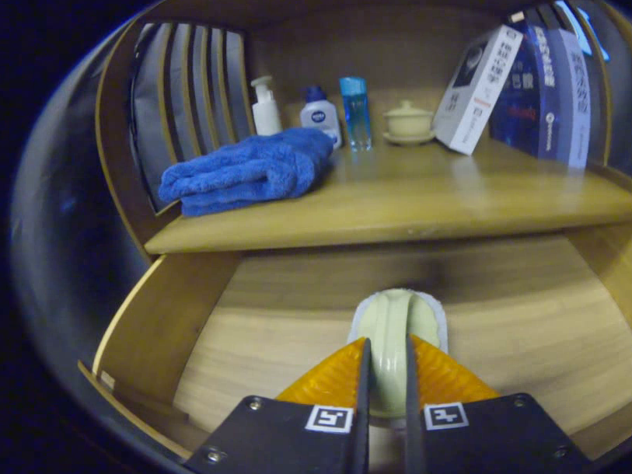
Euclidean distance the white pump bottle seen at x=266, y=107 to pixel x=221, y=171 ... 9.3 inches
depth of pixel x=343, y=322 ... 9.5 inches
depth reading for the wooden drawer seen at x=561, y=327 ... 5.6 inches
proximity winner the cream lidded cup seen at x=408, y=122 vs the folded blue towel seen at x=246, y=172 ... the folded blue towel
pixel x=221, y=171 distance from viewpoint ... 8.7 inches
